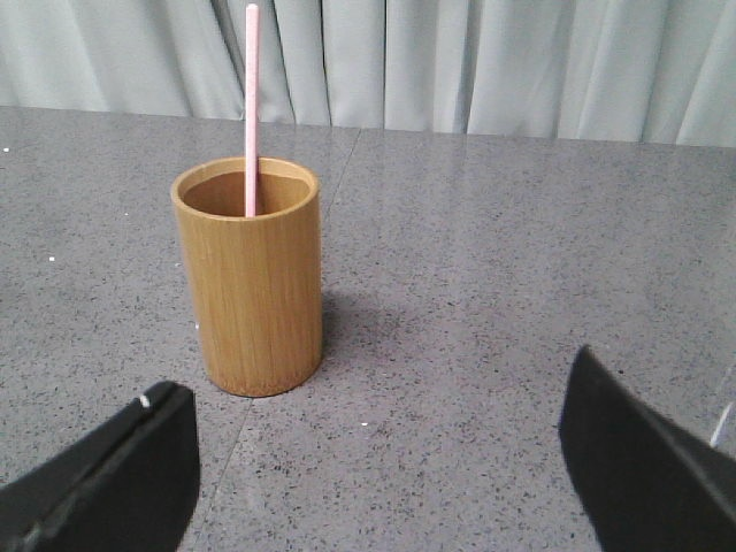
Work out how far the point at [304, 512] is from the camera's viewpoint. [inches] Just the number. 11.7
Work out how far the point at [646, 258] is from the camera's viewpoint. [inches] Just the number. 19.6
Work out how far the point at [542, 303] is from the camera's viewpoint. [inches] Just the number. 17.5
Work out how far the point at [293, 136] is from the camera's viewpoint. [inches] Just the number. 28.6
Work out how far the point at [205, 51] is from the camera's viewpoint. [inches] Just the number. 29.0
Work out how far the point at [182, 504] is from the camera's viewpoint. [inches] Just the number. 4.3
